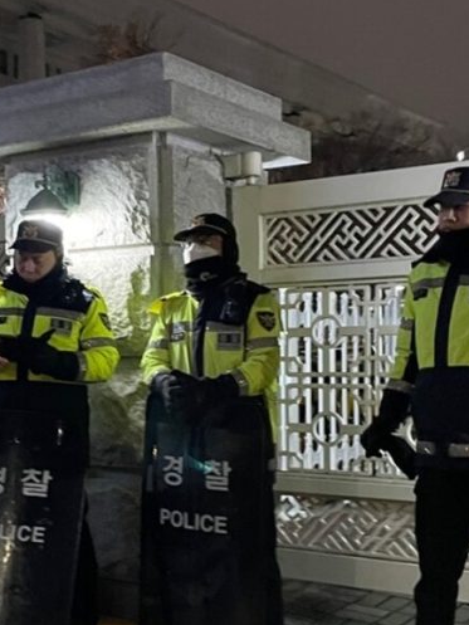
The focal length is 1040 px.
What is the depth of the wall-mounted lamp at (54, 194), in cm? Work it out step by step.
Edges: (25, 204), (79, 204)
Actual size ~ 27.5 cm
Apparent size = 79 - 25 = 54 px
Depth = focal length * actual size / apparent size = 1040 * 27.5 / 54 = 529.6 cm
